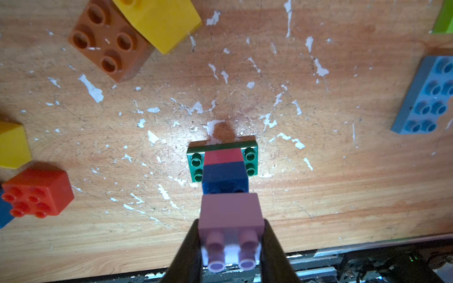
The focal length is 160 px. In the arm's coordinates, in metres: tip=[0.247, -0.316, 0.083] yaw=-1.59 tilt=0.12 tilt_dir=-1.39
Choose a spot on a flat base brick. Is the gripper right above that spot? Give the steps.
Flat base brick: pixel (250, 158)
Where the gripper would land: (228, 226)
Error right in the picture ≈ 0.026 m
Error up in the picture ≈ 0.008 m
Picture right, in the arm's axes = (cos(yaw), sin(yaw)) = (cos(-1.59), sin(-1.59)) = (-0.019, -1.000)
Picture up, in the arm's axes = (-sin(yaw), cos(yaw)) = (1.000, -0.019)
Move = error right × picture right + error up × picture up = 0.026 × (-0.019, -1.000) + 0.008 × (1.000, -0.019) = (0.008, -0.026) m
Goal = tip + move = (0.247, -0.316) + (0.008, -0.026) = (0.255, -0.342) m
Distance to move = √(0.008² + (-0.026)²) = 0.027 m
Lined up (within 0.02 m)? 0.027 ≥ 0.02, so no
